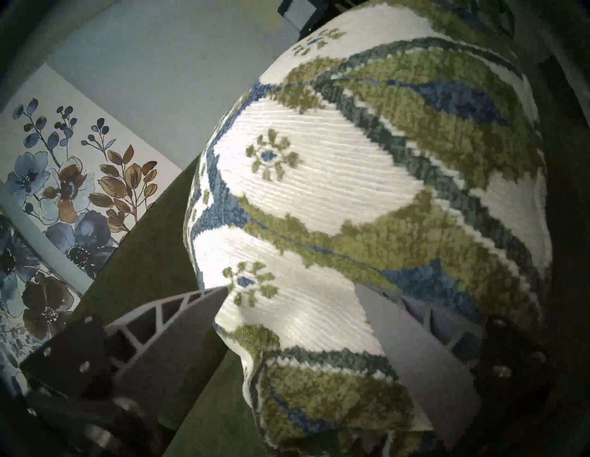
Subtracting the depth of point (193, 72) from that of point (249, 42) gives 6.9 in.
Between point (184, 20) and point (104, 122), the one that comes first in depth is point (104, 122).
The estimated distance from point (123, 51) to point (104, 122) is 21.2 in.
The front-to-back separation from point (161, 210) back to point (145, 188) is 11.7 in.
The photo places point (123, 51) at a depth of 39.0 in.
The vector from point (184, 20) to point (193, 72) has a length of 19.7 in.
